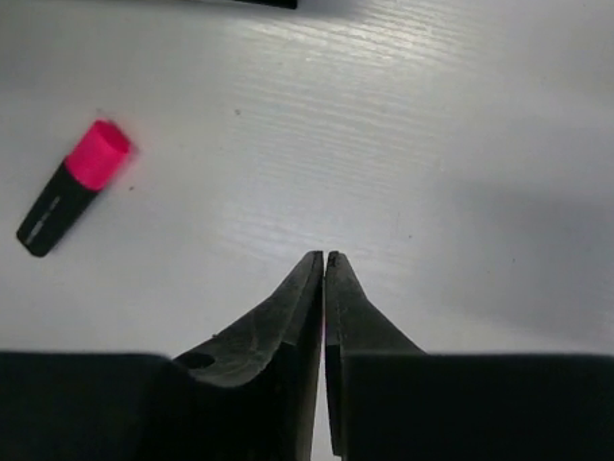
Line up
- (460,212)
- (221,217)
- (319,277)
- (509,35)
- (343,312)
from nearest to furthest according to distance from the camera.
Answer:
(343,312) → (319,277) → (509,35) → (460,212) → (221,217)

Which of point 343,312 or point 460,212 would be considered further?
point 460,212

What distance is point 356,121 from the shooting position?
0.837 feet

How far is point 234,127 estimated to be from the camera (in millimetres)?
279

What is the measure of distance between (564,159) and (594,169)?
0.044ft

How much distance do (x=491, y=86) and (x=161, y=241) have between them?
20.3cm

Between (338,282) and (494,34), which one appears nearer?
(338,282)

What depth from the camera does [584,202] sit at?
9.07 inches

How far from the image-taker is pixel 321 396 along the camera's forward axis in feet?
0.14

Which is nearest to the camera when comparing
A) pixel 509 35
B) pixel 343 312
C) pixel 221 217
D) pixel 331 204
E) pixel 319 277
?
pixel 343 312

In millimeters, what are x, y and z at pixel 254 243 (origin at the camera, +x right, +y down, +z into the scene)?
(-29, 7, 297)

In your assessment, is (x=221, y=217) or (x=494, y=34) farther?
(x=221, y=217)

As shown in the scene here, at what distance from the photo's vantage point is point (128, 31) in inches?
11.09

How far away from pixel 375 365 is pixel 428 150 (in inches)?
8.85

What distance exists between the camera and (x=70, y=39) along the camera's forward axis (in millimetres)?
295

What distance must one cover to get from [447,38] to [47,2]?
21.9 centimetres

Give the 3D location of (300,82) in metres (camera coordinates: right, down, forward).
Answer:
(-0.003, -0.073, 0.259)

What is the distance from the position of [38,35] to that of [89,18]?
1.48 inches

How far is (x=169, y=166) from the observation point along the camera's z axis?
0.983 feet

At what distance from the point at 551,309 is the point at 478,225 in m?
0.05

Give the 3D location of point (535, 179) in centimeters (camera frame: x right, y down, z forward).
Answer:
(10.5, -2.3, 23.5)

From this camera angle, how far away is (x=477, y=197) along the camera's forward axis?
9.71 inches

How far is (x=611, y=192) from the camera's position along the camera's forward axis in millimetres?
225
